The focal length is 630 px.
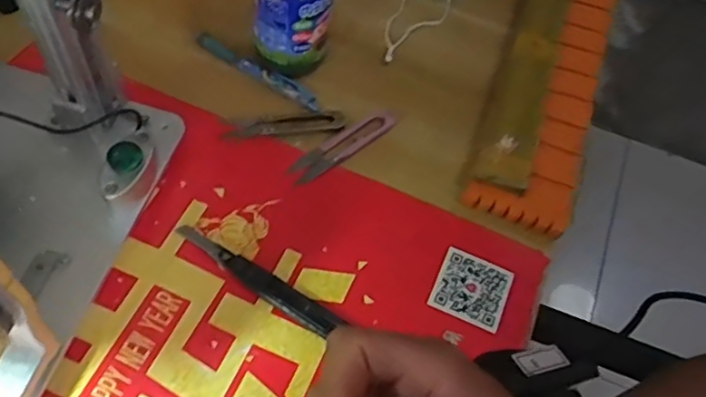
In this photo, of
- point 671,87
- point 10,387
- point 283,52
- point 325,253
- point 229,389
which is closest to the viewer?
point 10,387

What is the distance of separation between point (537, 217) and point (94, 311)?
0.329m

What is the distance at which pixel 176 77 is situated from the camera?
532mm

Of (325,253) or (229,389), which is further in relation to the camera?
(325,253)

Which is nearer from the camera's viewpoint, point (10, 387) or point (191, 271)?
point (10, 387)

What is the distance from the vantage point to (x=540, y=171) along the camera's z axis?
0.506m

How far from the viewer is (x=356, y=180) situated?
1.628ft

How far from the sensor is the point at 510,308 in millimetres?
452

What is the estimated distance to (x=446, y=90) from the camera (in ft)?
1.797

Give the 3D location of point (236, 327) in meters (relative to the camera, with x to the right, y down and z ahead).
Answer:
(-0.079, 0.087, 0.426)

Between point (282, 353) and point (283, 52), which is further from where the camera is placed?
point (283, 52)

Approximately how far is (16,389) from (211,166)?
7.98 inches

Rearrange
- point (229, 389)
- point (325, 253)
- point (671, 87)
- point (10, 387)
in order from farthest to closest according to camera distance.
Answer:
point (671, 87) → point (325, 253) → point (229, 389) → point (10, 387)

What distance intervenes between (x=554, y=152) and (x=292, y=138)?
8.48 inches

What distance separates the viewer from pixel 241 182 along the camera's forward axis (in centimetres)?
48.3

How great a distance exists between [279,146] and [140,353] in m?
0.189

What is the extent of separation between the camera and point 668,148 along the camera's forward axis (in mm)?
1439

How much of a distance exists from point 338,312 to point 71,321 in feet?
0.588

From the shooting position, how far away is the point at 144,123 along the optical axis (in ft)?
1.568

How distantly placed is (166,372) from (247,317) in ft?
0.202

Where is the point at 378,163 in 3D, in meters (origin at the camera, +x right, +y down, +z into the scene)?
(0.021, -0.028, 0.504)

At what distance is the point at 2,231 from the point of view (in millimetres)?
427

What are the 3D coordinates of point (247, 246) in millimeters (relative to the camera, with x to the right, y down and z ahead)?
(-77, 35, 460)
